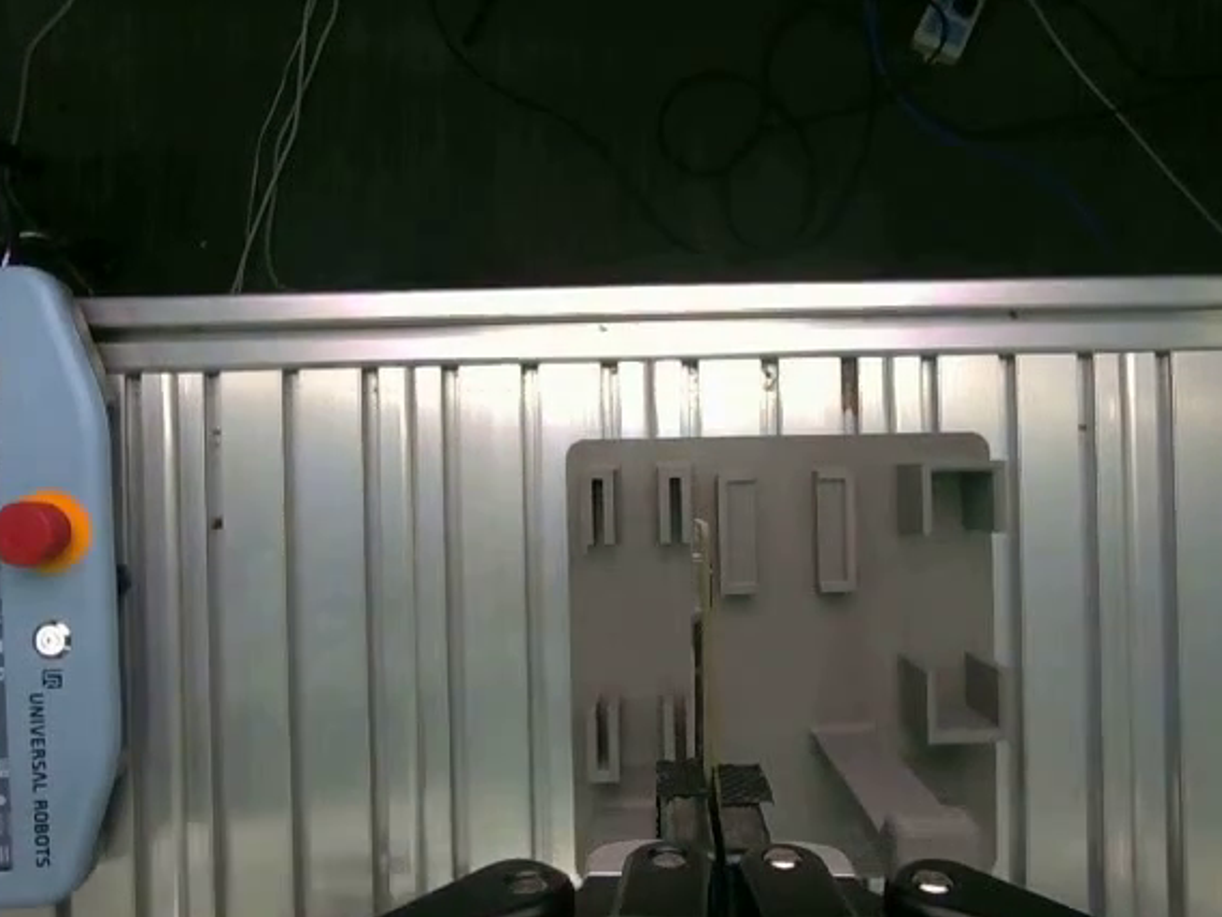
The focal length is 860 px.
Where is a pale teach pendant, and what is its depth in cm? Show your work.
Pixel: (33, 760)
Edges: (45, 274), (45, 905)
Apparent size = 905 - 274 = 631 px
Actual size ~ 29.1 cm
Distance = focal length * actual size / apparent size = 860 * 29.1 / 631 = 39.7 cm
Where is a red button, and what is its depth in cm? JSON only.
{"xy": [33, 530], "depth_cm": 37.0}
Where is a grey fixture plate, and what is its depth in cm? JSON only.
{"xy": [786, 676], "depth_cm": 41.6}
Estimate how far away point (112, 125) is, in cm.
124.9
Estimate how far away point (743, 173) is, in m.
1.24
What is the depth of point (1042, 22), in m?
1.25
